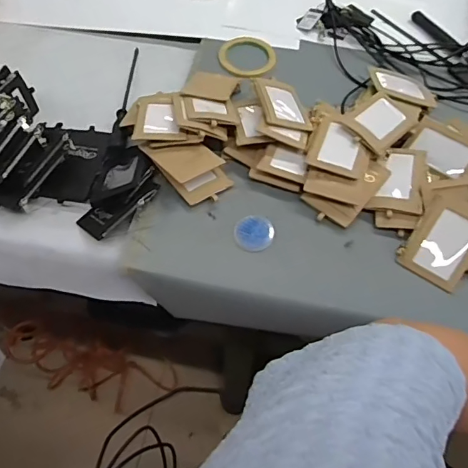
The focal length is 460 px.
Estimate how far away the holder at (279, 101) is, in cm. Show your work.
Edge pixels: (253, 79), (311, 130)
Actual size ~ 11.7 cm
Size in pixels = sqrt((311 - 253)**2 + (130 - 79)**2) = 77 px
Depth = focal length * actual size / size in pixels = 460 * 11.7 / 77 = 69.9 cm
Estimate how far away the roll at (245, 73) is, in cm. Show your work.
Edge pixels: (217, 57), (276, 57)
Actual size ~ 10.4 cm
Size in pixels = 276 - 217 = 59 px
Depth = focal length * actual size / size in pixels = 460 * 10.4 / 59 = 81.1 cm
